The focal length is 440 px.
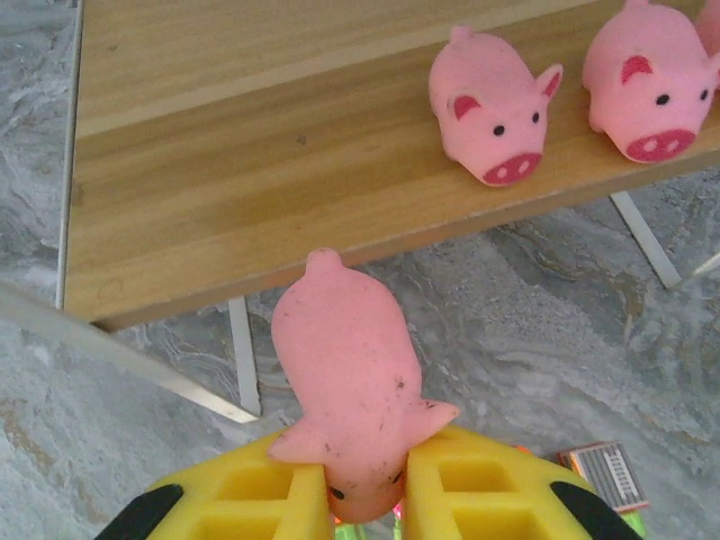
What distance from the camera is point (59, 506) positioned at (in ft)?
0.855

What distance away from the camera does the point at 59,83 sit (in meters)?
0.430

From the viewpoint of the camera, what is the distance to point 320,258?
88mm

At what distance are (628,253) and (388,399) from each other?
28.4 cm

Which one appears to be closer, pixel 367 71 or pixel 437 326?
pixel 367 71

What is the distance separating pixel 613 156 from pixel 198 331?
0.264 metres

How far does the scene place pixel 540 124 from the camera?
0.123 metres

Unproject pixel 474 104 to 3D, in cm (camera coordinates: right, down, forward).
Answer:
(3.1, -4.6, 12.0)

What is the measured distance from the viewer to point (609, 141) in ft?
0.457

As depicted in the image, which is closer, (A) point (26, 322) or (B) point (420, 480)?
(B) point (420, 480)

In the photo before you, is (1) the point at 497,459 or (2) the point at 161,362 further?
(2) the point at 161,362

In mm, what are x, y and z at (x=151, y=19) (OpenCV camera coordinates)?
(-94, -112, 194)

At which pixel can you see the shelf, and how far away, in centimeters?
(282, 214), 14.1 centimeters

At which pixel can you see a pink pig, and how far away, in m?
(348, 384), 0.074 m

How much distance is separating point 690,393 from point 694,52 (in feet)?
0.697

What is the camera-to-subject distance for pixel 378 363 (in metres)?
0.076

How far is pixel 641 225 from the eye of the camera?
30.1 cm

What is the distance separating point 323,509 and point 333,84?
144mm

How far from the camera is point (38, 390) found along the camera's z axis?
294 mm
